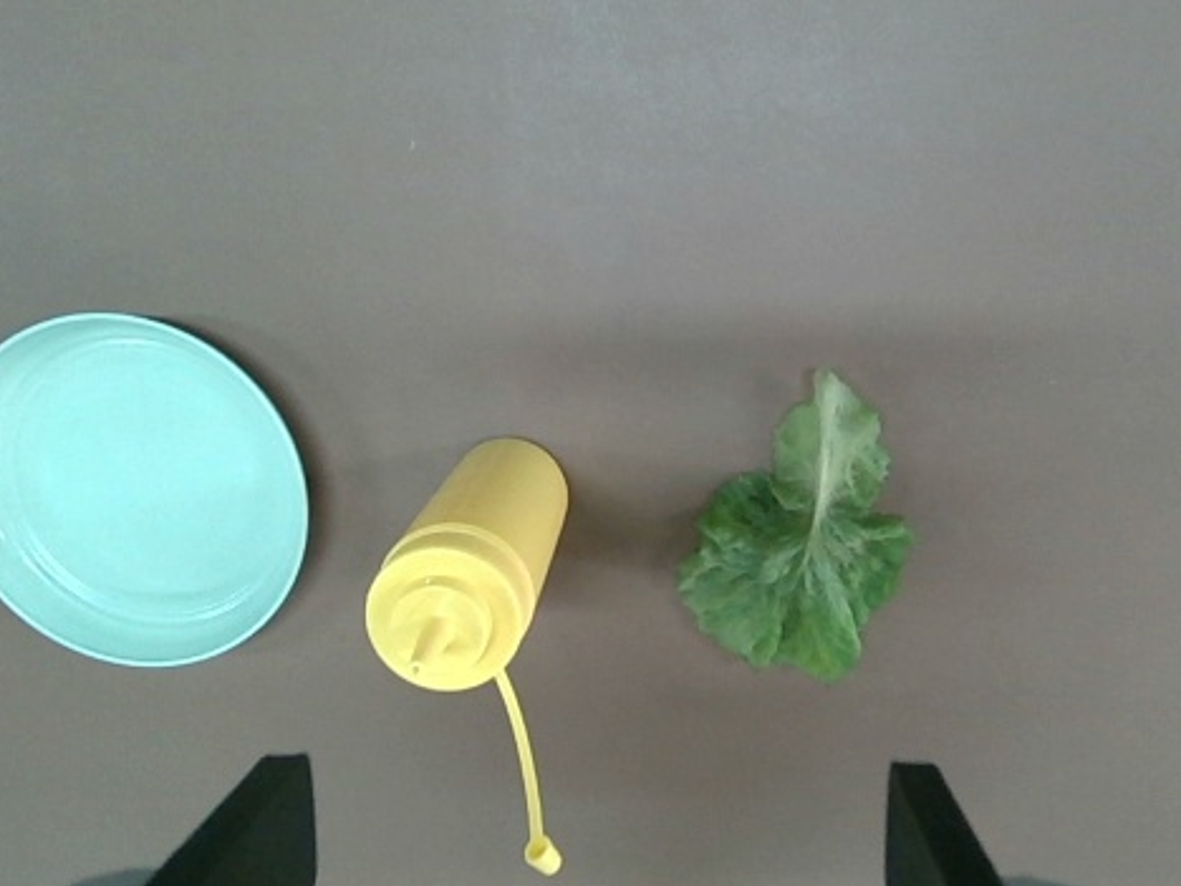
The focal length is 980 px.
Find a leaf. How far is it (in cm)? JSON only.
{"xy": [788, 574], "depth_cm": 52.8}
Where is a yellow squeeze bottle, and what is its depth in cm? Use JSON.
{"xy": [452, 594], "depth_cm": 37.2}
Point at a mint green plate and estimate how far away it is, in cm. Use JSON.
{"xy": [127, 498], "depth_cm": 54.3}
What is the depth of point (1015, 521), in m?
0.533
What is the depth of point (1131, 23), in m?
0.468
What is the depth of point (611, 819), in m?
0.588
